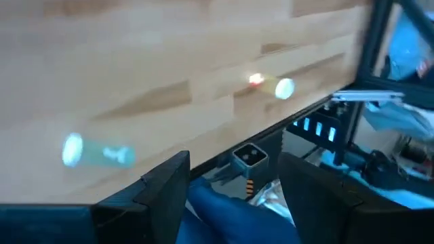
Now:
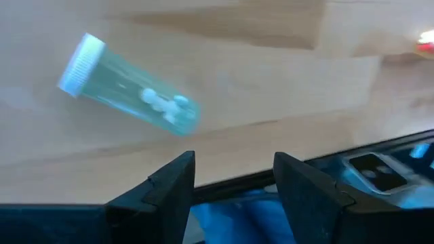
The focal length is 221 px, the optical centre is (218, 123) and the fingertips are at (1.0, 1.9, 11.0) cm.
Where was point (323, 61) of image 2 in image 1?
[199, 106]
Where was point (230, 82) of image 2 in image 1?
[150, 134]
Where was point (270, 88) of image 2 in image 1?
[174, 129]
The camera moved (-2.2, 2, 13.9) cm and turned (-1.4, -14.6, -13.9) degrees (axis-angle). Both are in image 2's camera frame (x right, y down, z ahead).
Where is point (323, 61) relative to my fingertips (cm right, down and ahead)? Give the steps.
In image 1: (199, 106)
Lens distortion: small
Corrected for the turn = (199, 106) rotated by (1.4, 14.6, 13.9) degrees = (261, 103)
Disparity in x = 261 - 323 = -62 px
Pixels from centre = 261 - 218 = 43 px
Depth = (focal length * move right - pixels from centre * move ahead) / disparity = (221 * (-2.2) - 43 * 13.9) / (-62) = (-486.2 - 597.7) / (-62) = -1083.9 / (-62) = 17.5 cm
Right of the camera: about 8.4 cm
Down from the camera: about -5.0 cm
From the fingertips = (right, down, depth) - fingertips = (8.4, -5.0, 17.5) - (1.0, 1.9, 11.0) = (7.4, -6.9, 6.5) cm
Between the fingers? no
